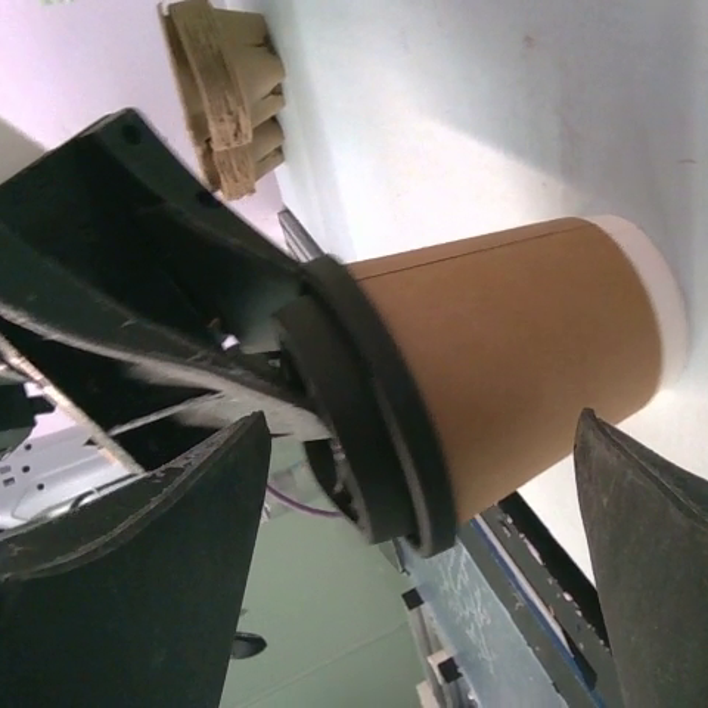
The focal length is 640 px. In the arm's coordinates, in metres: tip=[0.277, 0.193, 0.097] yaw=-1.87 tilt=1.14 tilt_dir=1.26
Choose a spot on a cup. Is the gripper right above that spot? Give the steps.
Cup: pixel (505, 354)
Where the gripper would land: (473, 405)
Error right in the picture ≈ -0.010 m, ignoring height (the point only appears right of the landing spot because of the viewpoint)
Error up in the picture ≈ 0.002 m
Picture right, in the arm's axes = (cos(yaw), sin(yaw)) = (cos(-1.87), sin(-1.87)) = (-0.295, -0.956)
Picture up, in the arm's axes = (-sin(yaw), cos(yaw)) = (0.956, -0.295)
Move = error right × picture right + error up × picture up = -0.010 × (-0.295, -0.956) + 0.002 × (0.956, -0.295) = (0.005, 0.009) m
Target = tip + move = (0.277, 0.193) + (0.005, 0.009) = (0.282, 0.202) m
Distance to move = √(0.005² + 0.009²) = 0.010 m
Lined up (within 0.02 m)? 0.010 < 0.02, so yes
